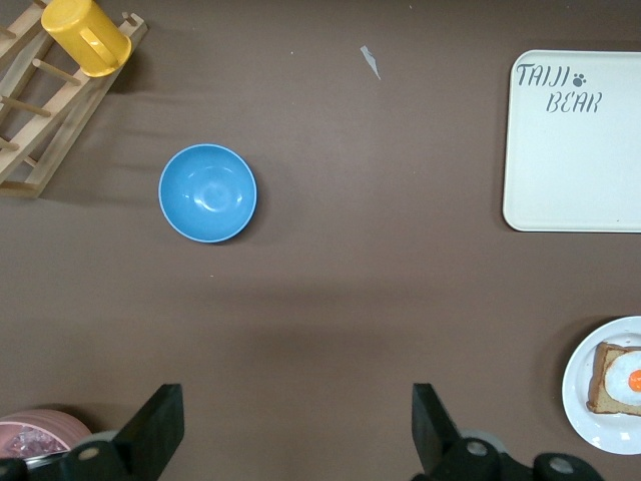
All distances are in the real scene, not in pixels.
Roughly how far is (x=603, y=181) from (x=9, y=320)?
0.935 metres

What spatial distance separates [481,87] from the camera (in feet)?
1.876

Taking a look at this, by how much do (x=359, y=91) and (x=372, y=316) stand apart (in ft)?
1.109

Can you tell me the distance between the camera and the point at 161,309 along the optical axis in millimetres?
595

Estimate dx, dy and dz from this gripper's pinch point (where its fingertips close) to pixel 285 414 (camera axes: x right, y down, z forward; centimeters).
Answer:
(-5.0, 20.7, 45.0)

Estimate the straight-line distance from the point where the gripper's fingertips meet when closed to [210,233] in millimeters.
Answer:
430

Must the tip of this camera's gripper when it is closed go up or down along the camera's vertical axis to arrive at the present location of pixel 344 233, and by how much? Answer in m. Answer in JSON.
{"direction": "up", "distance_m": 0.079}

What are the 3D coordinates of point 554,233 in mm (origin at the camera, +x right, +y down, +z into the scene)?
(356, -17, 595)

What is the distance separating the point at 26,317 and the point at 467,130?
0.729 metres

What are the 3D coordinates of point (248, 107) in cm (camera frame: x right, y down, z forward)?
(-11.0, -20.1, 56.8)

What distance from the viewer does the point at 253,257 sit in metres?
0.590

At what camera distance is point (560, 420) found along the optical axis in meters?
0.625

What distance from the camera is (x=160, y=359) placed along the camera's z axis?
60.3cm

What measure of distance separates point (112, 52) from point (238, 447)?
59.2 centimetres

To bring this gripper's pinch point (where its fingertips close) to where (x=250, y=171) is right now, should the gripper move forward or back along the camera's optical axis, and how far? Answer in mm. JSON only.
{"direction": "forward", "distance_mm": 365}

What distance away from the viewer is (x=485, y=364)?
0.613m

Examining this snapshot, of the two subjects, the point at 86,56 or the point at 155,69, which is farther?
the point at 155,69

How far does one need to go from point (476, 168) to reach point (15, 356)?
2.510 feet

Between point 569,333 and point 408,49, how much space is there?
505mm

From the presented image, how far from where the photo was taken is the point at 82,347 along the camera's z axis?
0.598m

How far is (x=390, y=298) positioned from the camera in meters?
0.600

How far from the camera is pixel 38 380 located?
60.2cm

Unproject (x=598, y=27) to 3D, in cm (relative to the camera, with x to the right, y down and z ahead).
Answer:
(40.4, -31.9, 56.7)

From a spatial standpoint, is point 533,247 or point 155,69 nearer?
point 155,69
